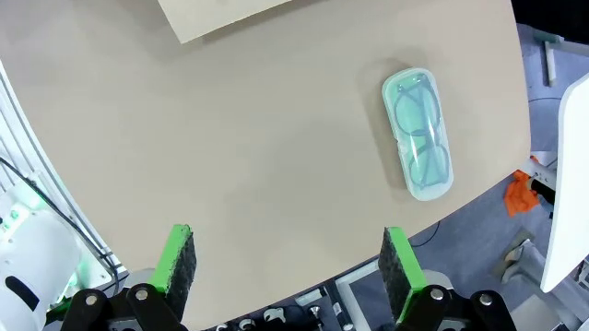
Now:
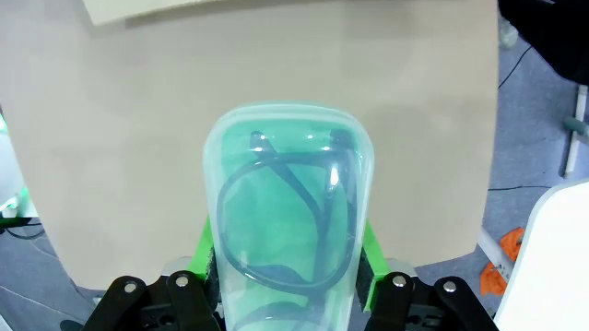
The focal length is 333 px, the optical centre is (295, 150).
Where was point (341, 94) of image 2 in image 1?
[410, 57]
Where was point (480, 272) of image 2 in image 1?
[503, 196]
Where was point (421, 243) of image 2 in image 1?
[490, 165]
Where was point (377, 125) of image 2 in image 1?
[441, 75]
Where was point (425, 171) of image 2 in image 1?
[481, 102]
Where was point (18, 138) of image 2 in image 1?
[89, 202]
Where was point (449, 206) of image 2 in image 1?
[502, 127]
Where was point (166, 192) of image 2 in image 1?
[277, 195]
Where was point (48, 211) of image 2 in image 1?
[142, 266]
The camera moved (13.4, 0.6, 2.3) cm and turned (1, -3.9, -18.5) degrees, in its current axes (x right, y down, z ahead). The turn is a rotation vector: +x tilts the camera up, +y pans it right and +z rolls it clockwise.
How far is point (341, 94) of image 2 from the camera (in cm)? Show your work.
Same point in image 1: (410, 57)
Lens distortion: too large to triangulate
Depth ~ 31.9 cm
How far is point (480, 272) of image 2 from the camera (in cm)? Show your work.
Same point in image 1: (503, 196)
Lens distortion: too large to triangulate
Depth ~ 138.8 cm
